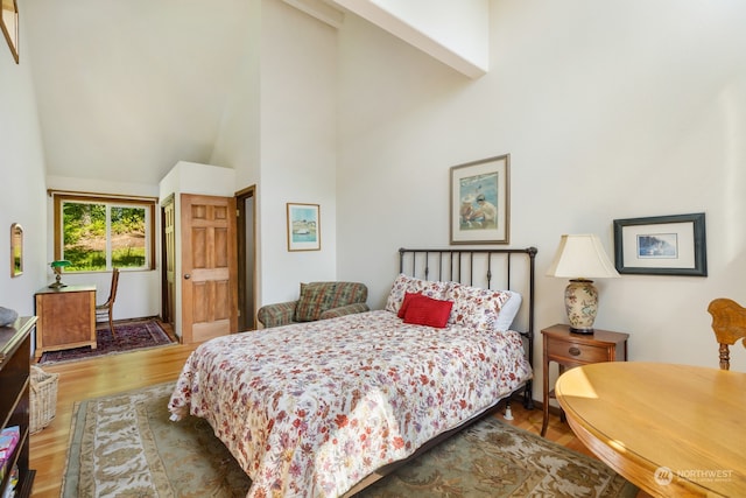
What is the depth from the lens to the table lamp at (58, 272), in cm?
441.4
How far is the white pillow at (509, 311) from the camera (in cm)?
255.9
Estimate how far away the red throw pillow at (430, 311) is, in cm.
271.5
